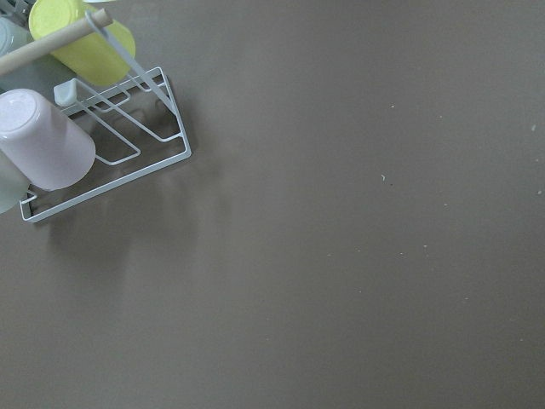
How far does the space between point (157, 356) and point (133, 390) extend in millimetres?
44

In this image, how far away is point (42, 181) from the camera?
1.309 feet

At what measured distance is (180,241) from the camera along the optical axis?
461mm

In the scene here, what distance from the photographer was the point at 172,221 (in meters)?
0.469

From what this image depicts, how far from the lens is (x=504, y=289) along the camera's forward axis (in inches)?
15.22

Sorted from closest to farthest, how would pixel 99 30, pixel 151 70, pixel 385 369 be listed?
pixel 99 30, pixel 385 369, pixel 151 70

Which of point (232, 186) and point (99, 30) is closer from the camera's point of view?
point (99, 30)

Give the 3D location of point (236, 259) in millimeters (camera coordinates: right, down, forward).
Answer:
(-41, 59, 444)

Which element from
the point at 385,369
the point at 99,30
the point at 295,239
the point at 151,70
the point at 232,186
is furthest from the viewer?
the point at 151,70

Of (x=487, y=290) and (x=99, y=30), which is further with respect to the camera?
(x=487, y=290)

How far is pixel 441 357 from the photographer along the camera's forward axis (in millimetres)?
382

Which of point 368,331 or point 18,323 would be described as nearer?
point 368,331

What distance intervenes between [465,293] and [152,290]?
333 mm

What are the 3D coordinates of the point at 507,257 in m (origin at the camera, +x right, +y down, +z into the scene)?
(0.233, 0.051, 0.393)

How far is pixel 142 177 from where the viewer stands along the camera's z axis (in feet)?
1.613

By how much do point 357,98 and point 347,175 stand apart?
0.096m

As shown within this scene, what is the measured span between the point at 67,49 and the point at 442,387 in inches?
18.97

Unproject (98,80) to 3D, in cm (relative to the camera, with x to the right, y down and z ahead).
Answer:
(-19.2, -13.9, 43.4)

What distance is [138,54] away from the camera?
1.770 ft

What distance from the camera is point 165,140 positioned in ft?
1.598

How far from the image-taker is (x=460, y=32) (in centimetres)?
46.1

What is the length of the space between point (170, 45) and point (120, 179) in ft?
0.644

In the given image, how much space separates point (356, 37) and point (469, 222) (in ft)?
0.841
